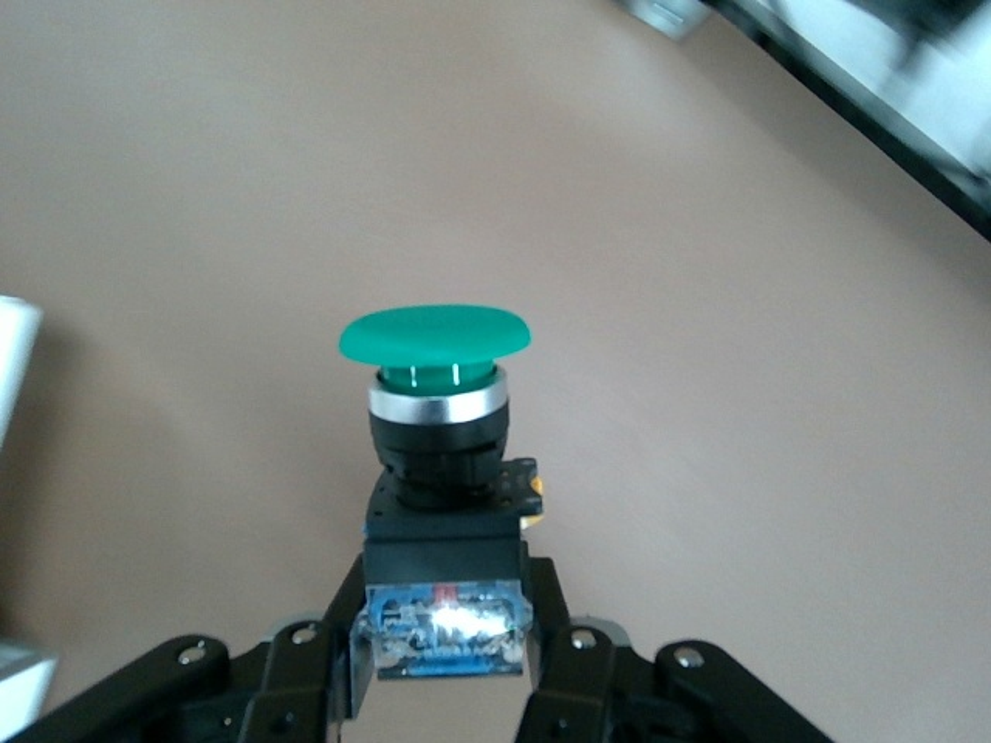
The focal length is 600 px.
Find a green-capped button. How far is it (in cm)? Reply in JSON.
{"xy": [431, 349], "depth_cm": 11.4}
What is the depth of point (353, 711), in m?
0.128
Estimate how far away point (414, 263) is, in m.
0.392
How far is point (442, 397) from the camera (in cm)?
11.5
